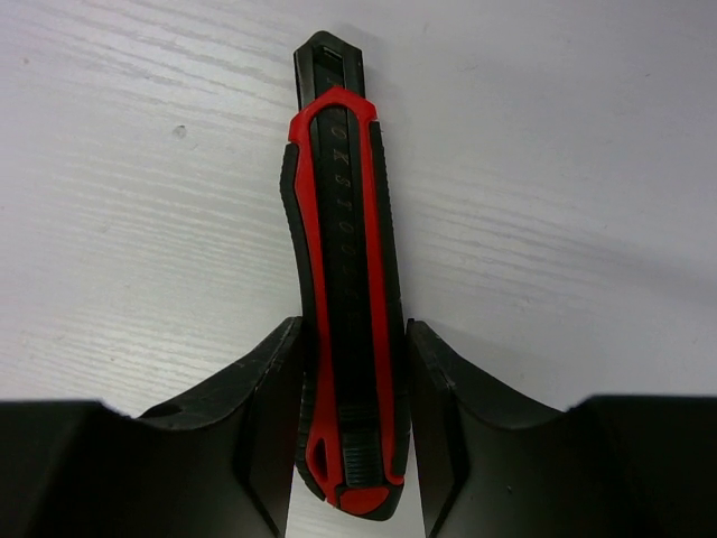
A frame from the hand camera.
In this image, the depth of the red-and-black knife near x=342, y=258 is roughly 135 mm.
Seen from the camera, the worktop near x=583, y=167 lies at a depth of 144 mm.
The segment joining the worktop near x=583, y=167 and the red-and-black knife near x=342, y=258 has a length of 85 mm.
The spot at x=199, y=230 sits 149 mm from the camera.
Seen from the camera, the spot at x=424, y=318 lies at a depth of 154 mm.
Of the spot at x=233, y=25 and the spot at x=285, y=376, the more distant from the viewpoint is the spot at x=233, y=25.
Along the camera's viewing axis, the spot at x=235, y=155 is 144 mm out.
